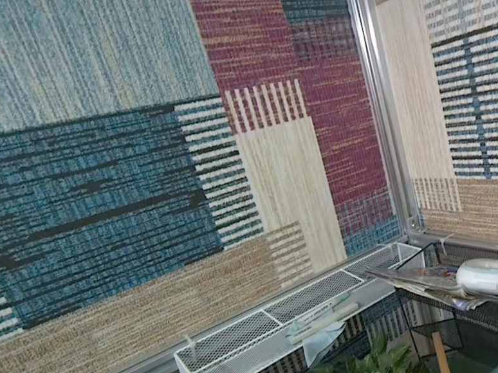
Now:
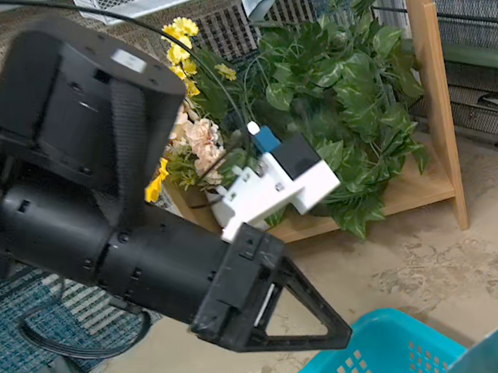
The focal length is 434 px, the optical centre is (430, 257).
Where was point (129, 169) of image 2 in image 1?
moved
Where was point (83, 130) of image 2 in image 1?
moved
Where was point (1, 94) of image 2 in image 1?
moved
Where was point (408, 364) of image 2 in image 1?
out of view
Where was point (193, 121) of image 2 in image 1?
out of view
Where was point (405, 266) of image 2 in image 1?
out of view
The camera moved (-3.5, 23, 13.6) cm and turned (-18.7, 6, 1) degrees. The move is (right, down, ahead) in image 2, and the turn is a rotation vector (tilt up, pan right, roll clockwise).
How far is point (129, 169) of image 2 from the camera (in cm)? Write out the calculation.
In image 1: it moved, so can't triangulate
Depth ≈ 21.3 cm
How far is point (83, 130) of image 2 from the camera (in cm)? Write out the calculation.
In image 1: it moved, so can't triangulate
Depth ≈ 20.5 cm
